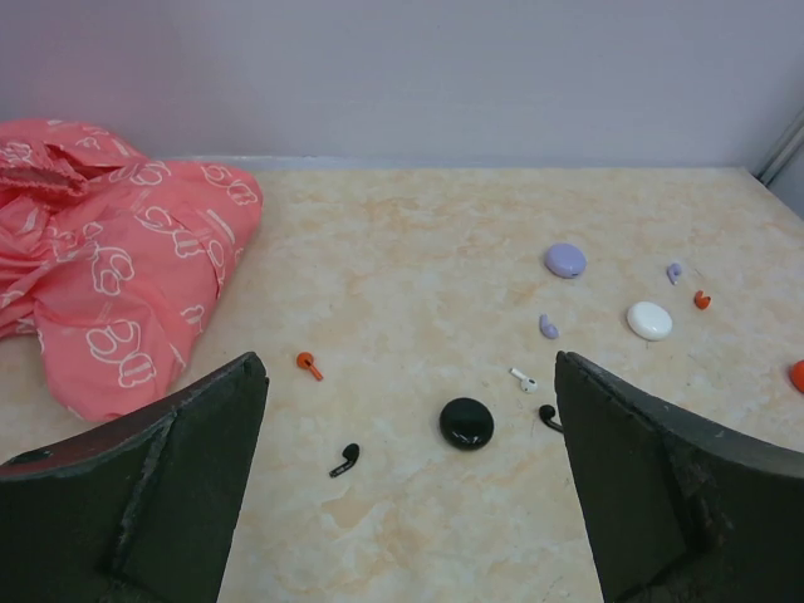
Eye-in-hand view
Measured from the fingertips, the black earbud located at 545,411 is 346 mm away.
